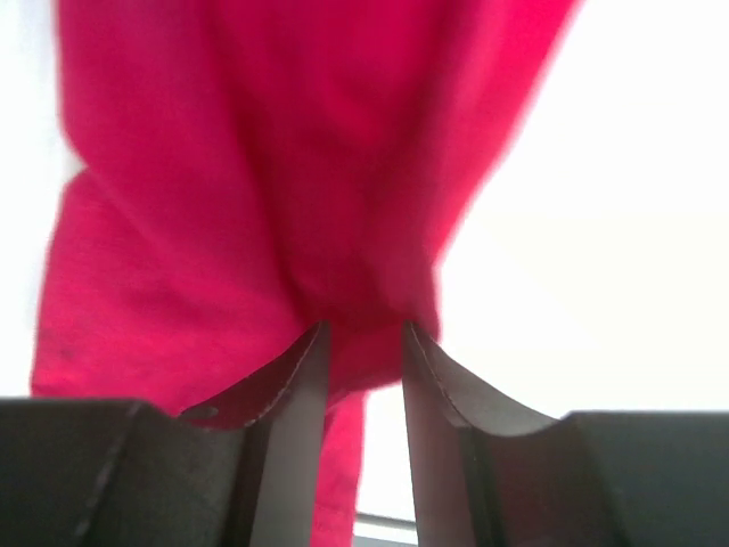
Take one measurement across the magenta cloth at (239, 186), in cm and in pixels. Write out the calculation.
True span ≈ 13.8 cm
Edge pixels: (61, 111), (437, 270)
Span in the image = √((437 − 61)² + (270 − 111)²) = 408 px
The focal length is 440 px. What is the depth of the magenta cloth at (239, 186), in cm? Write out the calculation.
Distance from the camera = focal length × true span / span in the image = 440 × 13.8 / 408 = 14.9 cm
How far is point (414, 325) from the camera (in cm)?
13.8
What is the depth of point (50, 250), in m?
0.153
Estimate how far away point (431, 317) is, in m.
0.170
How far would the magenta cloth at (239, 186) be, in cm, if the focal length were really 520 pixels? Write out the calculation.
Distance from the camera = focal length × true span / span in the image = 520 × 13.8 / 408 = 17.6 cm
